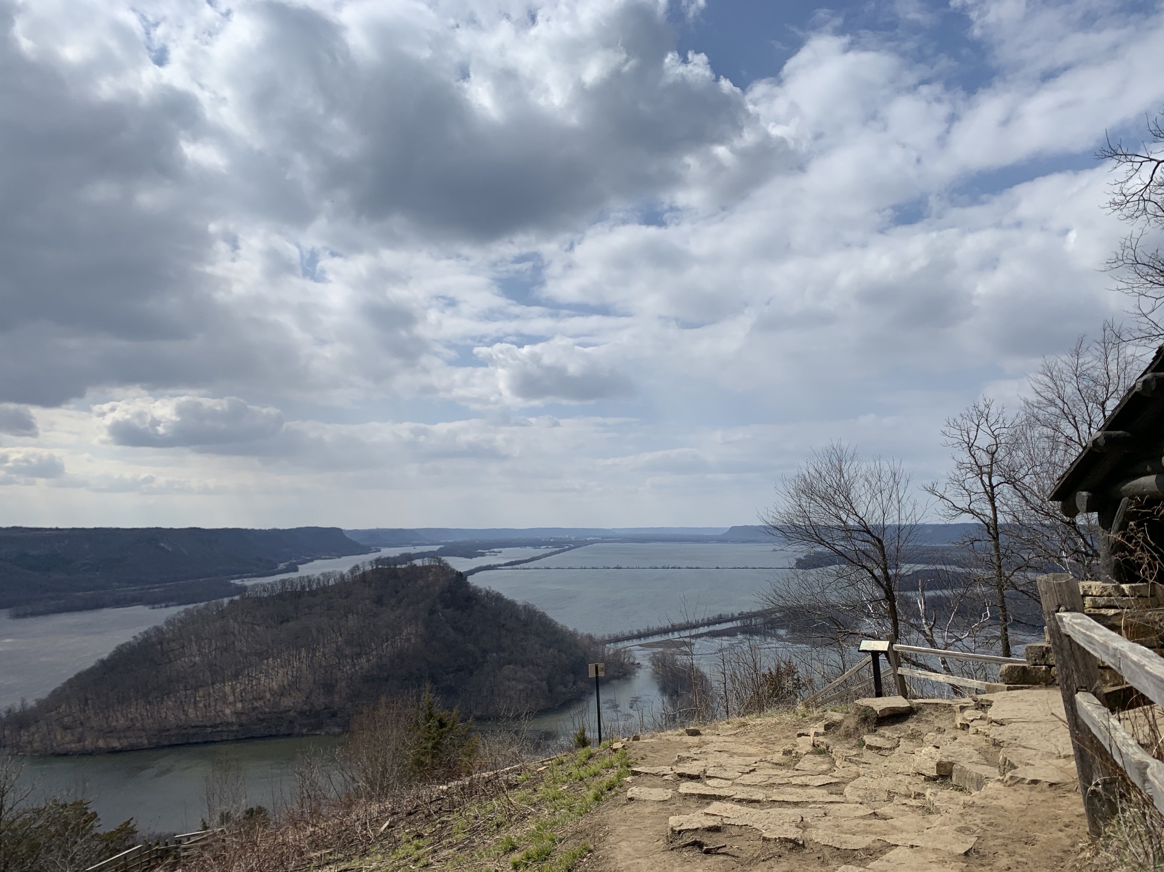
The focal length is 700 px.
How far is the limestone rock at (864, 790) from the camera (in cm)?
574.6
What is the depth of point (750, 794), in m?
5.977
